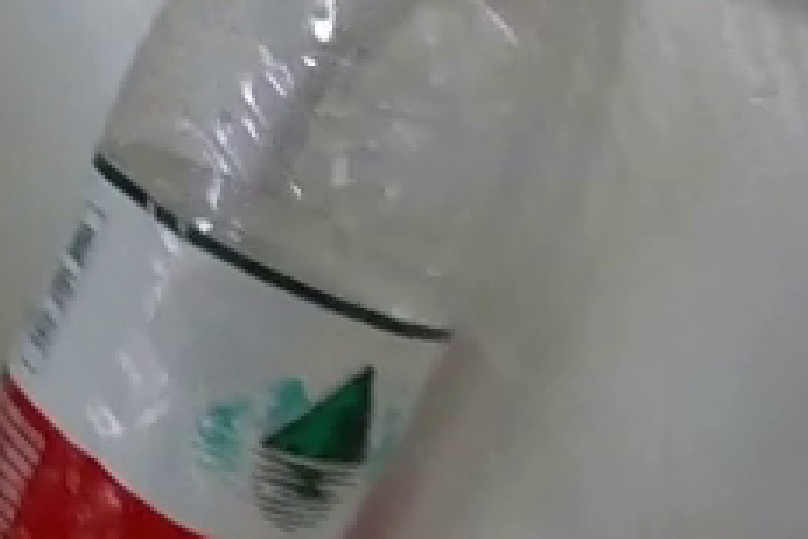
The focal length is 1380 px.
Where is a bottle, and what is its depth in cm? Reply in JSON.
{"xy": [341, 89], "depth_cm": 19.6}
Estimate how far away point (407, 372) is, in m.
0.205
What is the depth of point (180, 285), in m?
0.193
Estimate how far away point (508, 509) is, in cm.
23.7
